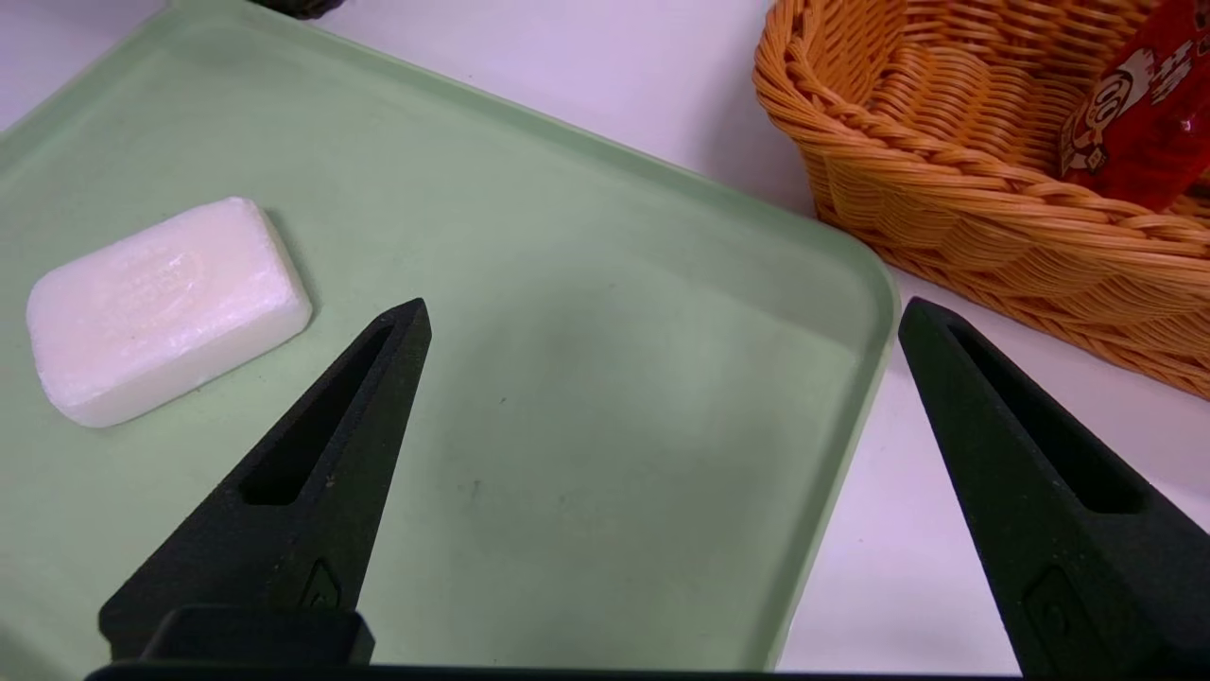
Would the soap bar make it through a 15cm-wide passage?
yes
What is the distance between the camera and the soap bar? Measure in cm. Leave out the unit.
21.5
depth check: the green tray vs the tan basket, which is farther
tan basket
